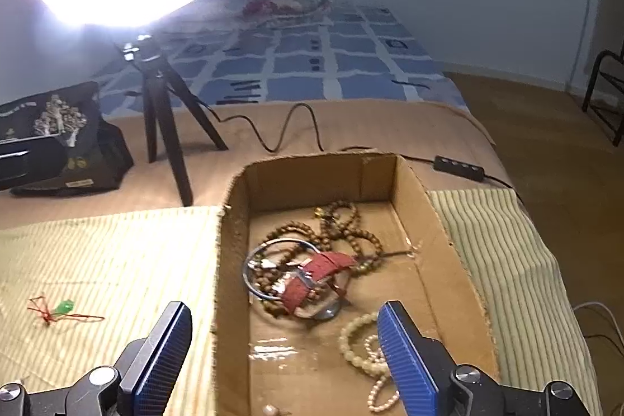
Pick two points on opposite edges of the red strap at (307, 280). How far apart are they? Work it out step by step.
Actual size ≈ 5.8 cm
Opposite edges: (282, 301), (341, 253)
Apparent size = sqrt((341 - 282)^2 + (301 - 253)^2) = 76 px
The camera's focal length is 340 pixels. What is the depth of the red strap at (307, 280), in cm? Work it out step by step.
Distance from the camera = focal length * actual size / apparent size = 340 * 5.8 / 76 = 25.9 cm
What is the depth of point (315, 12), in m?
0.981
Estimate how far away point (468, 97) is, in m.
1.271
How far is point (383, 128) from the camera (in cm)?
48.7
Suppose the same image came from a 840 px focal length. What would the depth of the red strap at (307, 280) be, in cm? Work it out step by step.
Distance from the camera = focal length * actual size / apparent size = 840 * 5.8 / 76 = 64.1 cm
